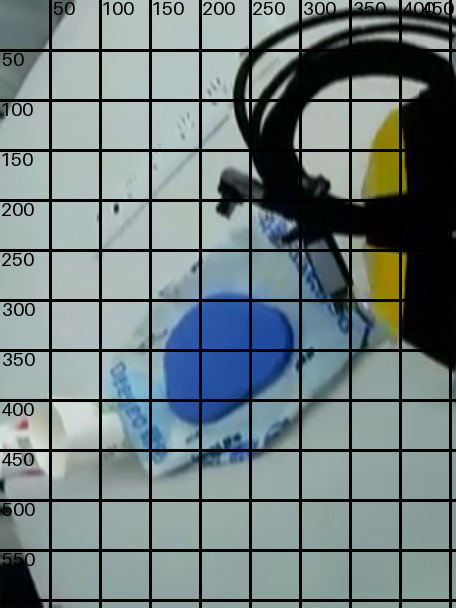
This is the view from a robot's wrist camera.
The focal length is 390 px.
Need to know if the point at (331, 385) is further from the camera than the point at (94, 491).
no

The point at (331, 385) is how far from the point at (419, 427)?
My estimate is 6.1 cm.

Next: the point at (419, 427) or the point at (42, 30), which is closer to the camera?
Closer: the point at (419, 427)

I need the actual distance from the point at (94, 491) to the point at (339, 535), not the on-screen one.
It's about 28.2 cm.

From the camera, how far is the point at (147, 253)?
34.8 cm from the camera.

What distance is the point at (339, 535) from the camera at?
It's 21.2 cm away.

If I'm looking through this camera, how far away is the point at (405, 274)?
I'd say 9.3 cm.

